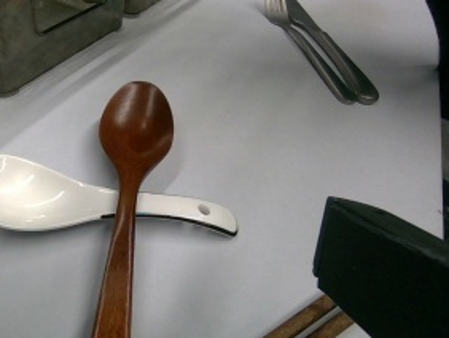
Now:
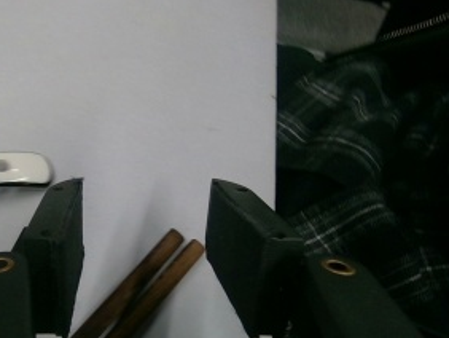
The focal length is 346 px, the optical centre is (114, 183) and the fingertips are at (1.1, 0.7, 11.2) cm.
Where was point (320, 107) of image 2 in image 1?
out of view
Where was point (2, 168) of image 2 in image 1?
[205, 212]
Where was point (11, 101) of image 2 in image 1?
[204, 163]
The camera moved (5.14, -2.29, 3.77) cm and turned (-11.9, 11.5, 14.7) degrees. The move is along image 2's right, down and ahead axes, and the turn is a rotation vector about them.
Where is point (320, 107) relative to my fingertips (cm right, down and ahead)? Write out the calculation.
Same point in image 1: out of view, so can't triangulate
Estimated depth: about 29.7 cm
Right of the camera: about 17.9 cm
Down from the camera: about -6.6 cm
From the fingertips = (right, down, depth) - fingertips = (17.9, -6.6, 29.7) - (1.1, 0.7, 11.2) = (16.8, -7.3, 18.5) cm
Between the fingers? no
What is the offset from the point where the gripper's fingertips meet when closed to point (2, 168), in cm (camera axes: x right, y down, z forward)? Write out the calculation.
Same point in image 1: (205, 212)
Lens distortion: small
Corrected for the turn = (205, 212) rotated by (11.9, -11.5, -14.7) degrees = (130, 126)
Shift in x = 130 - 2 = 128 px
Pixels from centre = 130 - 114 = 16 px
Depth = (focal length * move right - pixels from centre * move ahead) / shift = (346 * 5.14 - 16 * 3.77) / 128 = (1778.44 - 60.32) / 128 = 1718.12 / 128 = 13.4 cm
Right of the camera = (x - centre x) * depth / focal length = (2 - 114) * 13.4 / 346 = -4.3 cm
Down from the camera = (y - centre y) * depth / focal length = (168 - 183) * 13.4 / 346 = -0.6 cm
From the fingertips = (right, down, depth) - fingertips = (-4.3, -0.6, 13.4) - (1.1, 0.7, 11.2) = (-5.4, -1.3, 2.2) cm
Between the fingers? no
